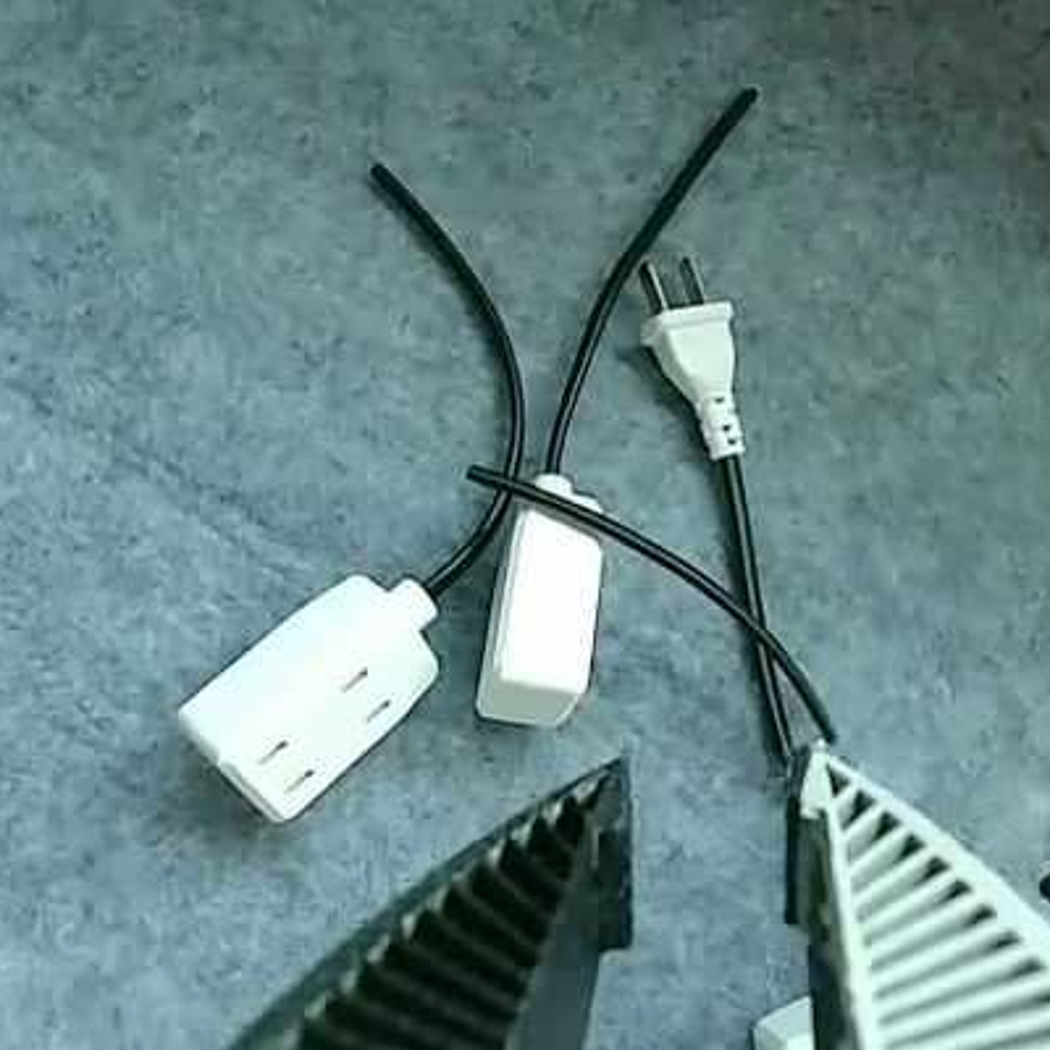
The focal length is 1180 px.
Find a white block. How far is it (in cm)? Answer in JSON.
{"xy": [534, 605], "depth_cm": 25.7}
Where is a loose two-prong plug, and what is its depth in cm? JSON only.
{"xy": [699, 345], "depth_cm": 30.3}
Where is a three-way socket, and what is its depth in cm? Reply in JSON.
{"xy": [313, 694], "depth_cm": 24.5}
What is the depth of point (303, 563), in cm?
27.6
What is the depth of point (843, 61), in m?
0.337
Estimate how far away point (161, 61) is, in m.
0.287
